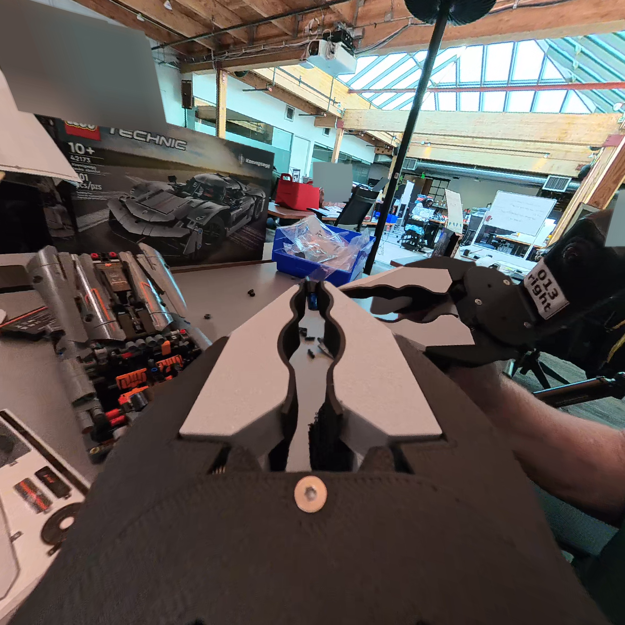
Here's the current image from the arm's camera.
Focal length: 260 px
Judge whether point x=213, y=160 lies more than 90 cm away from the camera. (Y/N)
N
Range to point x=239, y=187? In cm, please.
58.9 cm
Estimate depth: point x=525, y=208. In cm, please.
422.4 cm
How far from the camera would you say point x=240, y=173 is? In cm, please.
57.7 cm
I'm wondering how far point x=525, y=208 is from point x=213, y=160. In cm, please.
536.2 cm
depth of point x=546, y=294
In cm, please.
19.6 cm
